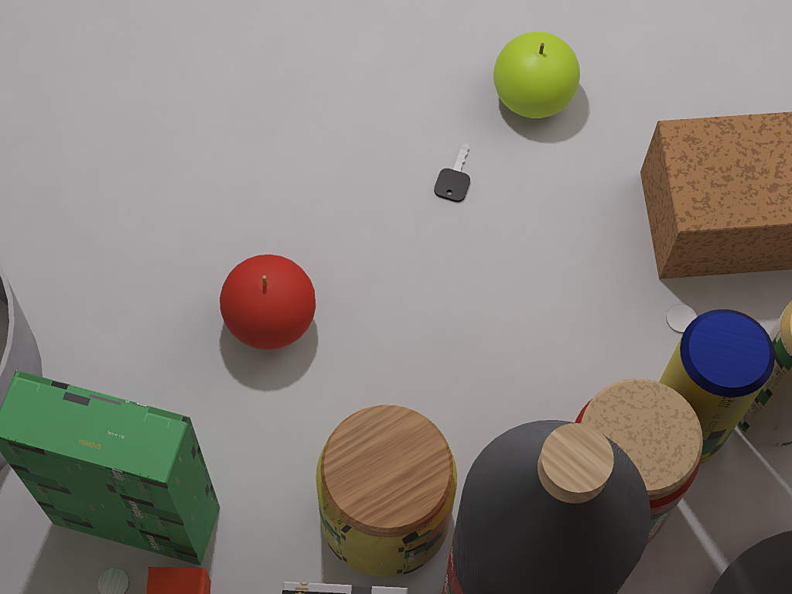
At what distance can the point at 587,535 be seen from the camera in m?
0.64

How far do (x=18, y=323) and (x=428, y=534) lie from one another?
27.4 centimetres

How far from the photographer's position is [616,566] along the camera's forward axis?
2.172 ft

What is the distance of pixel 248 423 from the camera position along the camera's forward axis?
3.093 ft

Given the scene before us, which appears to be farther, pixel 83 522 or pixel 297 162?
pixel 297 162

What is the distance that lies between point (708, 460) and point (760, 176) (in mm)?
184

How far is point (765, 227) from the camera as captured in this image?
929 mm

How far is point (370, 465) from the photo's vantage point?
829mm

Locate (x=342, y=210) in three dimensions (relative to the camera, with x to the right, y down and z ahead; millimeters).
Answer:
(-37, -59, 1006)

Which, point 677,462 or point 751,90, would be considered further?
point 751,90

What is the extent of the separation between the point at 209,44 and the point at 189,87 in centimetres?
3.8

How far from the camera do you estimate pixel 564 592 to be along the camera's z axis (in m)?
0.66

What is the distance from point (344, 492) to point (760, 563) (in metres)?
0.27

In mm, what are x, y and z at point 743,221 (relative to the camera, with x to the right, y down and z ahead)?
(218, -47, 928)

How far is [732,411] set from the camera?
0.84 meters

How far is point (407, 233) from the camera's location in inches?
39.37

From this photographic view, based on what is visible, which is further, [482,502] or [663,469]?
[663,469]
